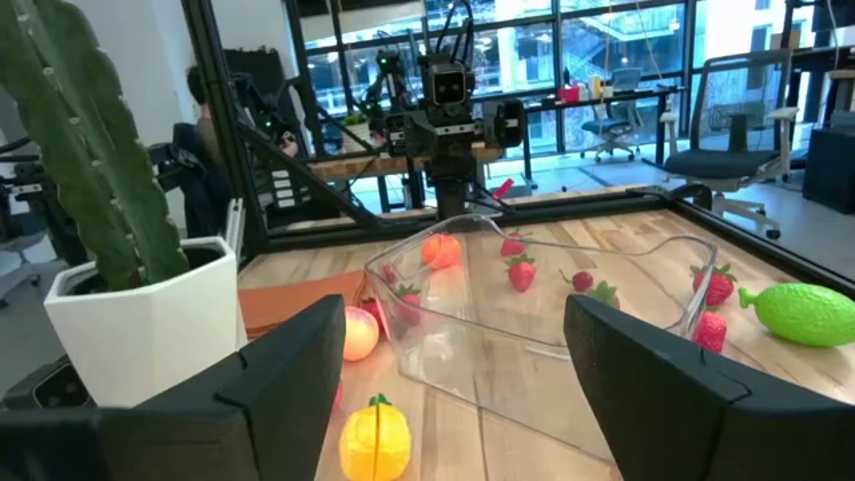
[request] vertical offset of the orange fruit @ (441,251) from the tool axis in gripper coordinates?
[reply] It's 13.4 centimeters down in the gripper's frame.
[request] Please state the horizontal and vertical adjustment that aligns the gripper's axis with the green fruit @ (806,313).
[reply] You'd move 30.4 centimeters right and 12.6 centimeters down.
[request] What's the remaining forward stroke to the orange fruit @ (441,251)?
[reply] Estimated 37.3 centimeters.
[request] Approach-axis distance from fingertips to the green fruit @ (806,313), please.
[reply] 21.8 centimeters.
